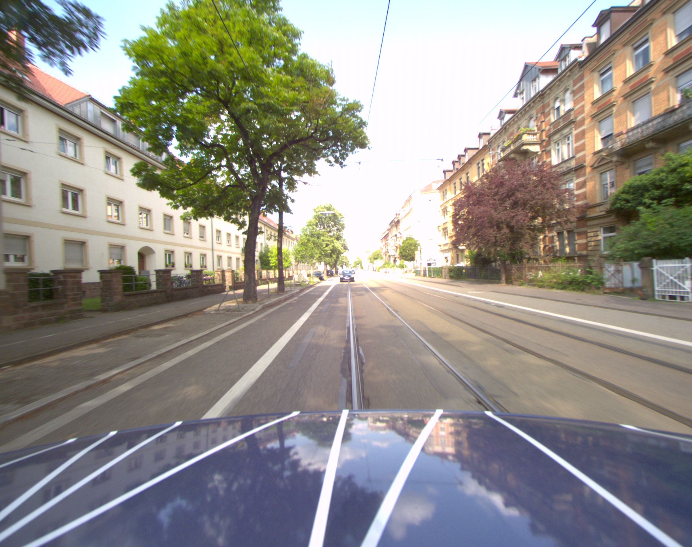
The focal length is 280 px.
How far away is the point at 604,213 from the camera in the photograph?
60.4 feet

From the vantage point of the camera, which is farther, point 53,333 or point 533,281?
point 533,281

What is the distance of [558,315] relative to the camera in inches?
340

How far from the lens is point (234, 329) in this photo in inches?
341

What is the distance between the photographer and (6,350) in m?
6.15

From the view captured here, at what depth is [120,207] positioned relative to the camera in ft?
60.6

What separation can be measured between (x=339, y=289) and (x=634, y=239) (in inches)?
667

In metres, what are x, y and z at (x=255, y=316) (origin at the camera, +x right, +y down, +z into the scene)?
(-3.57, 1.70, 10.92)

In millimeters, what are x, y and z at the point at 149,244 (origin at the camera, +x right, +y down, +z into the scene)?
(-14825, -2153, 20936)

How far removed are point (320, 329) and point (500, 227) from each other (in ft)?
53.1

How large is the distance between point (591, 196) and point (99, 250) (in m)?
32.3

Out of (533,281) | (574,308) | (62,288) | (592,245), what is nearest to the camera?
(62,288)

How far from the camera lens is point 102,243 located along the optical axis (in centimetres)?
1696

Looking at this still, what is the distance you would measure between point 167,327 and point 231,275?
41.9ft

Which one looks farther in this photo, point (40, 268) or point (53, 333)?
point (40, 268)

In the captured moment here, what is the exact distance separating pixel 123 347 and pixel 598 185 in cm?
2662

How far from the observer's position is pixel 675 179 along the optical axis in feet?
41.4

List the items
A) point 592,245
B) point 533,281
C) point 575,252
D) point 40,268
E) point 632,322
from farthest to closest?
point 575,252, point 592,245, point 533,281, point 40,268, point 632,322

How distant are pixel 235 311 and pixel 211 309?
117 centimetres

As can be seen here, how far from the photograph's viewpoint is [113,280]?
34.8ft

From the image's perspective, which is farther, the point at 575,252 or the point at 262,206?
the point at 575,252

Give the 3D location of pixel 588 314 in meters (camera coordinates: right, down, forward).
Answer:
(7.56, 1.29, 8.68)

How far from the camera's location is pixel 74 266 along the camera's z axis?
15313 millimetres
